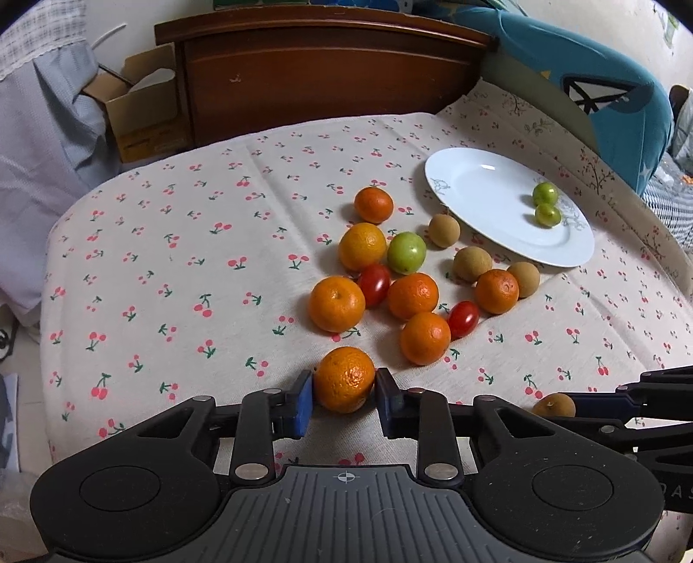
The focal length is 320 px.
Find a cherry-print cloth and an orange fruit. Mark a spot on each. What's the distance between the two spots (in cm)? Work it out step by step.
Cherry-print cloth: pixel (184, 270), depth ~ 21.4 cm
Orange fruit: pixel (345, 376), depth ~ 13.8 cm
Gap in the image plane ~ 13.0 cm
Depth gap = 21.4 - 13.8 = 7.6 cm
Total distance = sqrt(gap in the image plane**2 + depth gap**2) = sqrt(13.0**2 + 7.6**2) = 15.1 cm
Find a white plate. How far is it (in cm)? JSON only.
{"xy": [487, 188], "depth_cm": 32.0}
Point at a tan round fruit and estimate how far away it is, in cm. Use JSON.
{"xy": [472, 260], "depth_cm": 22.1}
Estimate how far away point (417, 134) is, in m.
0.394
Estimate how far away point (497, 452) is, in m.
0.066
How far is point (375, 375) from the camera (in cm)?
14.7
